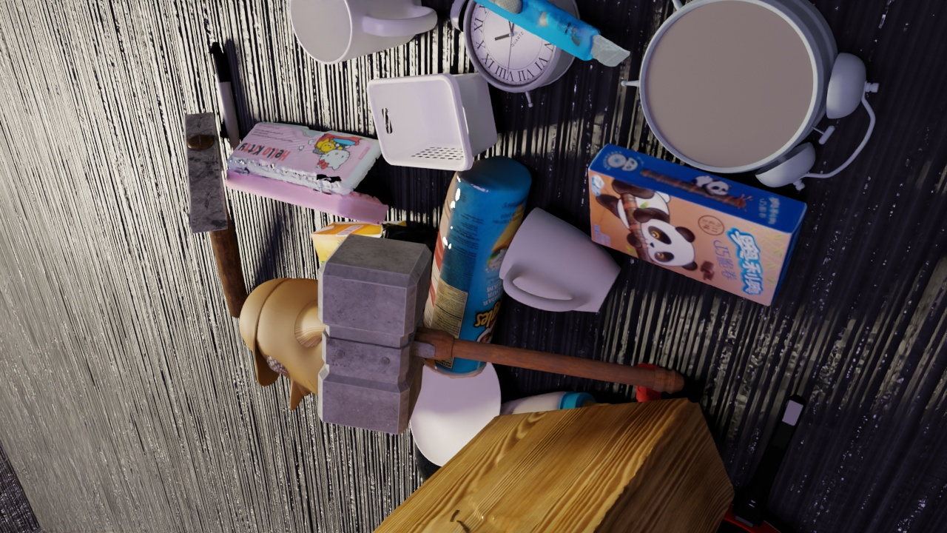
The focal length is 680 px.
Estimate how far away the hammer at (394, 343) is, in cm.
60.4
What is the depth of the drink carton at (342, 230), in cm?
77.0
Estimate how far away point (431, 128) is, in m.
0.584
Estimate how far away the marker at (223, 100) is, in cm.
81.7
